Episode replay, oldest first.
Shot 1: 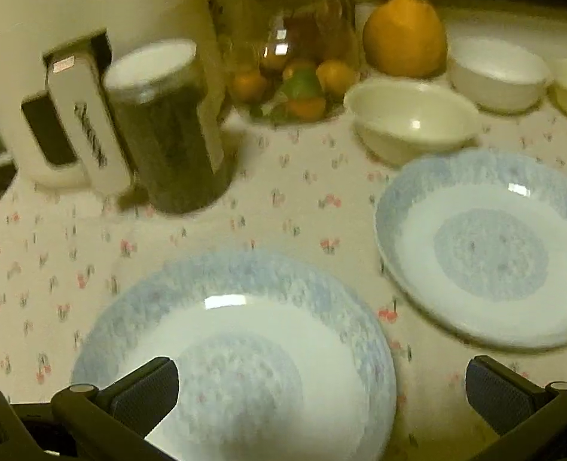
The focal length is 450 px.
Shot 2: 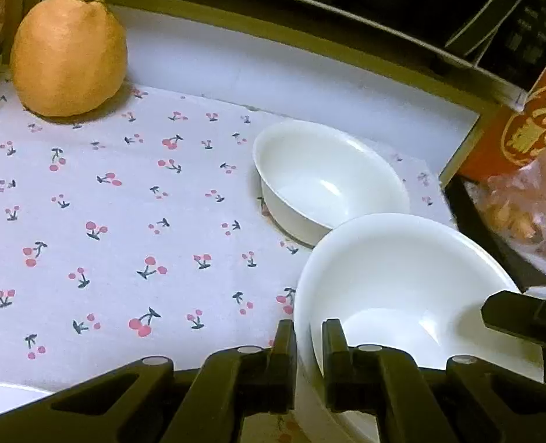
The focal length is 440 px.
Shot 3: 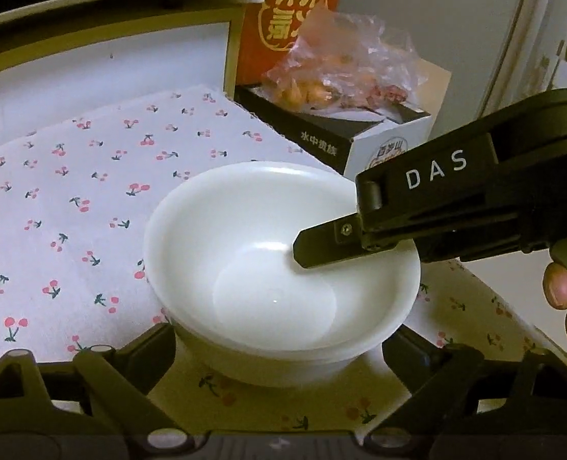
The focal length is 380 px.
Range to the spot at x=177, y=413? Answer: roughly 5.7 inches
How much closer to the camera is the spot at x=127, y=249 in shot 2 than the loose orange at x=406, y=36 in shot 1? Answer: 7.4 inches
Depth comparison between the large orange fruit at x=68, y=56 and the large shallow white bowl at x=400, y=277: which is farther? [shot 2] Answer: the large orange fruit
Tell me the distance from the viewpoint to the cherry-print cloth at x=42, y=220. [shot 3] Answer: roughly 8.4 inches
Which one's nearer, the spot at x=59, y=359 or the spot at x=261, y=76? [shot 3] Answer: the spot at x=59, y=359
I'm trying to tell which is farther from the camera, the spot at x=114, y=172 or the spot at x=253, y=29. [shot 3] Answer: the spot at x=253, y=29
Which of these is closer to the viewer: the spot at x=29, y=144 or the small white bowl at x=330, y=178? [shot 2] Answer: the spot at x=29, y=144
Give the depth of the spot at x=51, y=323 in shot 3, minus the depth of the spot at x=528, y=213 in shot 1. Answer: -5.4 inches
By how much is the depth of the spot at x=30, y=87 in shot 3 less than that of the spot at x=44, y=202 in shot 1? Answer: 4.6 inches
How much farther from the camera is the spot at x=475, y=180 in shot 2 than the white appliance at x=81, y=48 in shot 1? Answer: 13.9 inches
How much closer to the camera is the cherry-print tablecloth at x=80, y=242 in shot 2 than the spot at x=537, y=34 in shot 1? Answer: 10.2 inches
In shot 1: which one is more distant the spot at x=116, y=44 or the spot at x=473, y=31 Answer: the spot at x=473, y=31
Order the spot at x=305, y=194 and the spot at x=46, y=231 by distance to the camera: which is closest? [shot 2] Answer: the spot at x=46, y=231
